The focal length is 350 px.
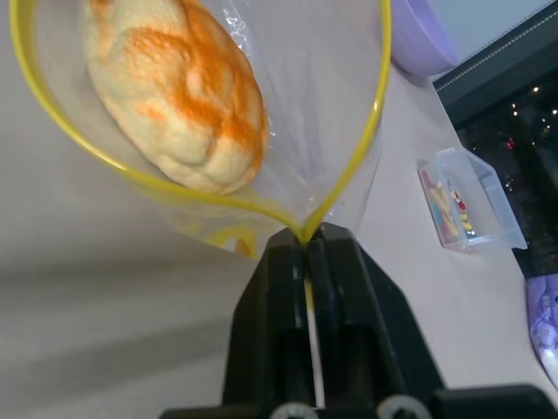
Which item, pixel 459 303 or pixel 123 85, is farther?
pixel 459 303

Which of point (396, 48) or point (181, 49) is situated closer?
point (181, 49)

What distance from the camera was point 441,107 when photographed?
53.2 cm

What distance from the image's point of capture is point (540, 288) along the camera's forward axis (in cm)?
39.6

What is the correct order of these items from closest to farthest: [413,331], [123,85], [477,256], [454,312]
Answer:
[413,331] → [123,85] → [454,312] → [477,256]

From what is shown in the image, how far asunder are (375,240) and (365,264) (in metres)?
0.171

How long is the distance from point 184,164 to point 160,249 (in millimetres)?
35

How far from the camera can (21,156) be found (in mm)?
116

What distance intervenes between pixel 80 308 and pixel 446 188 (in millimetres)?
335

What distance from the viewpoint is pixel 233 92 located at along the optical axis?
13.8 cm

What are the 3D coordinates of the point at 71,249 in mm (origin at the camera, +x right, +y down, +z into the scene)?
(-70, 14, 115)

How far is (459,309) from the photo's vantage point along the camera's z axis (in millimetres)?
281

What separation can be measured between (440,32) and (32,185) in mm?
509

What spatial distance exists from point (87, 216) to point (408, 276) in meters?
0.214

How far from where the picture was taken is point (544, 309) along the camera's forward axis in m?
0.372

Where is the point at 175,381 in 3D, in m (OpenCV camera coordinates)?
(-0.036, 0.062, 0.119)

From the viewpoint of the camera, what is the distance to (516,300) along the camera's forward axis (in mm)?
381

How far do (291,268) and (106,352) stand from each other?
0.248ft

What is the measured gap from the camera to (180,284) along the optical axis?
13.5 cm

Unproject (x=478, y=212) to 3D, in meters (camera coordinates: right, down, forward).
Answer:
(0.235, 0.006, 0.394)

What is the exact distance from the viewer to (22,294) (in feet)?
0.331

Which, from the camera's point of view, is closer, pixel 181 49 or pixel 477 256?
pixel 181 49

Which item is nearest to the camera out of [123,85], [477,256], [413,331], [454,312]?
[413,331]
